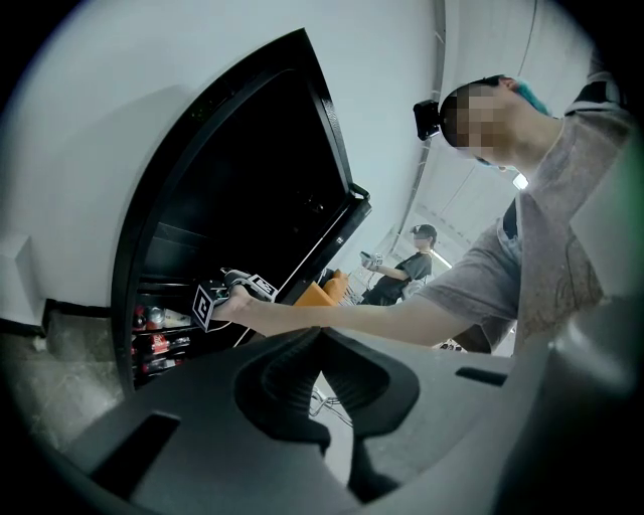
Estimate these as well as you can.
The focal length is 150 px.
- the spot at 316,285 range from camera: 1.36 m
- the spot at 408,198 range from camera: 2.62 m
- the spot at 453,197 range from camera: 1.92 m
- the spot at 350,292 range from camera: 2.75 m
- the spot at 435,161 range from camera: 1.60 m
